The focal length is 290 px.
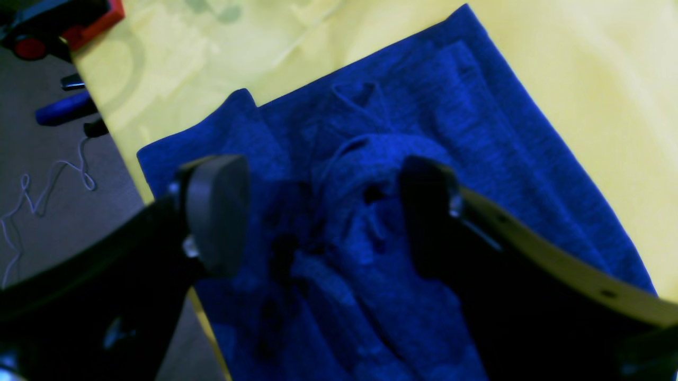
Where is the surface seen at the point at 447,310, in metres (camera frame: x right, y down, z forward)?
(0.052, 0.057, 0.138)

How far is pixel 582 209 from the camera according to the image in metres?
0.140

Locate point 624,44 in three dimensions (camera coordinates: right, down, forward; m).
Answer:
(0.142, -0.073, 0.142)

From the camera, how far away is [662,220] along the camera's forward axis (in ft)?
0.439

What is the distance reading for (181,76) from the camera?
0.198 meters

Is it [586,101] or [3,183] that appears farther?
[3,183]

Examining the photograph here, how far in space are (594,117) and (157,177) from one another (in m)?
0.253

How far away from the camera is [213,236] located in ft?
0.253

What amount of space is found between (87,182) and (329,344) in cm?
122.9

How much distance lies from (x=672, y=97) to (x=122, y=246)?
22.6cm

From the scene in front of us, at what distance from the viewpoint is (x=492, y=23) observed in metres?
0.158

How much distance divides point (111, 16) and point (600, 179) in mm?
327

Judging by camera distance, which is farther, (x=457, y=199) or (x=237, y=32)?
(x=237, y=32)

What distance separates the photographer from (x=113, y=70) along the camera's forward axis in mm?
210

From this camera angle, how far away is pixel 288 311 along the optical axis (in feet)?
0.506

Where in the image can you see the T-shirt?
(477, 137)

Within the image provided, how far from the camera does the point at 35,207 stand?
1.043 meters

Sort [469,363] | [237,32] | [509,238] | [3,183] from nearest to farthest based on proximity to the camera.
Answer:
1. [509,238]
2. [469,363]
3. [237,32]
4. [3,183]
